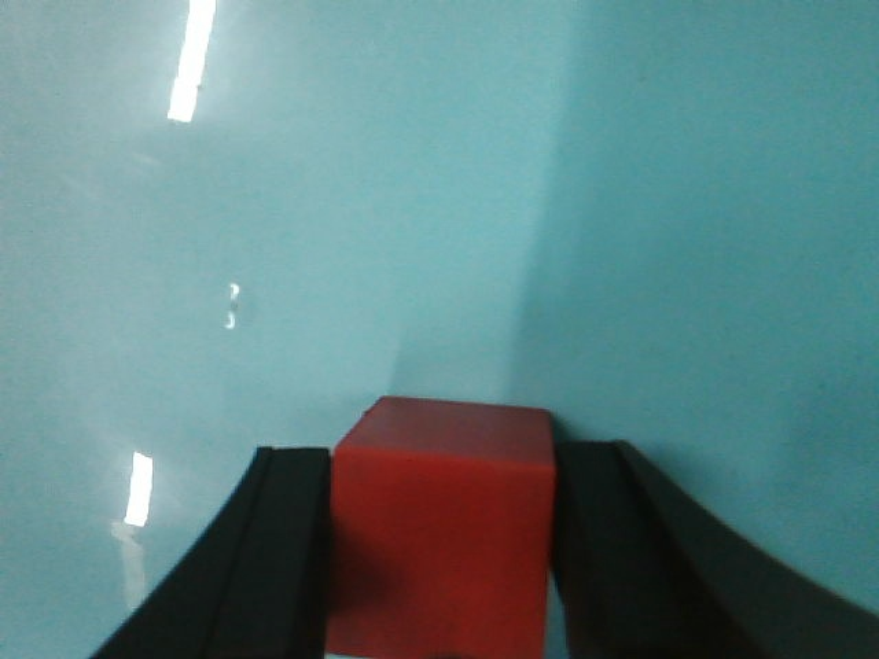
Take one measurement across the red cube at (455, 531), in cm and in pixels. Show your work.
True size ~ 3.2 cm
Edges: (333, 525), (549, 536)
Size in pixels = sqrt((549 - 333)**2 + (536 - 525)**2) = 216 px
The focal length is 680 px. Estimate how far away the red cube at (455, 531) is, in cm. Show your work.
Distance from the camera = focal length * true size / size in pixels = 680 * 3.2 / 216 = 10.1 cm
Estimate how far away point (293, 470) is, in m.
0.106
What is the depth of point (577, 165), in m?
0.139
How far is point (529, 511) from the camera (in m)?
0.101
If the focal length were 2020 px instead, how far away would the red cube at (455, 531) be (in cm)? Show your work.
Distance from the camera = focal length * true size / size in pixels = 2020 * 3.2 / 216 = 29.9 cm
